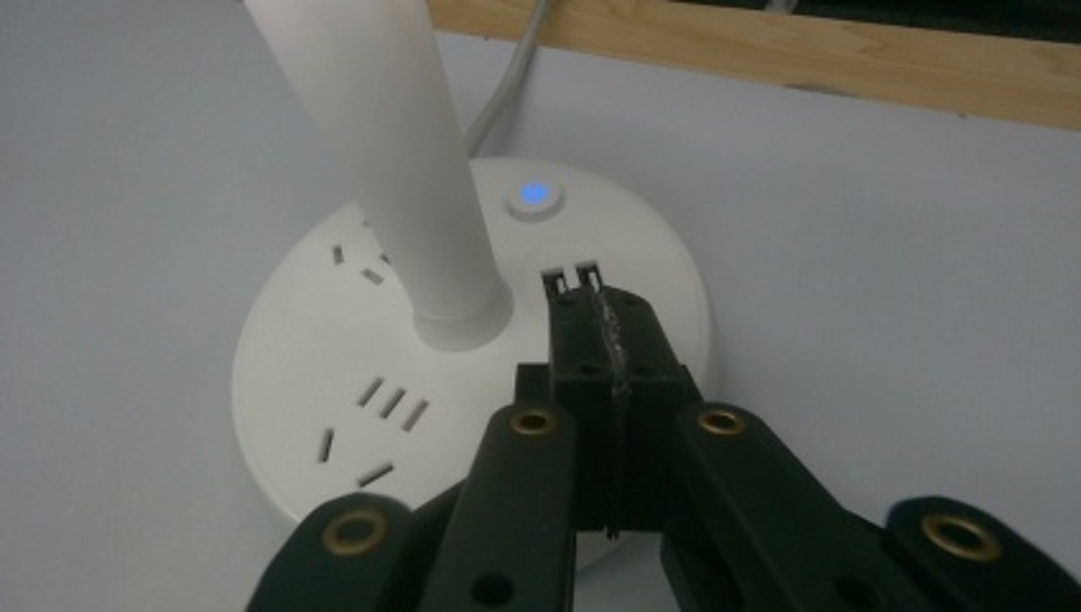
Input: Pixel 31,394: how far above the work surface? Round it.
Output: around 0.00 m
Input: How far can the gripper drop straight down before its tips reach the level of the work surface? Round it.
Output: around 0.04 m
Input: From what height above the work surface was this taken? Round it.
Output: around 0.14 m
